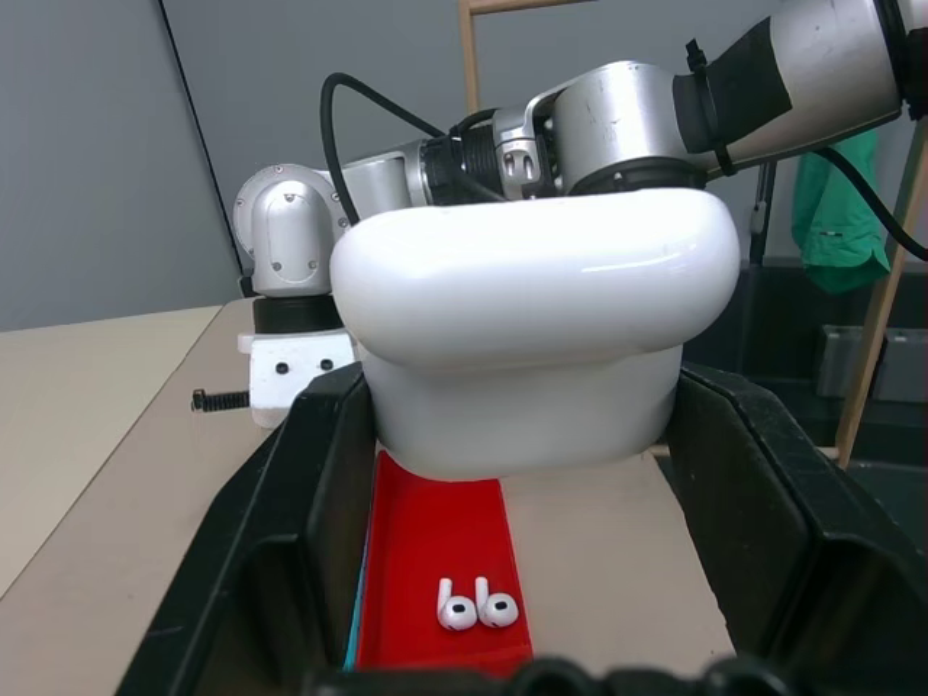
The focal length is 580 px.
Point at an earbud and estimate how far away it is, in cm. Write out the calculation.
Pixel: (498, 609)
Opposite edges: (476, 602), (515, 602)
Apparent span = 515 − 476 = 39 px
True span ≈ 1.8 cm
Distance from the camera = focal length × true span / apparent span = 580 × 1.8 / 39 = 26.8 cm
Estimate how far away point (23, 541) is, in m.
0.347
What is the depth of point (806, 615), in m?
0.062
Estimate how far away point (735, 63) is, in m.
0.252
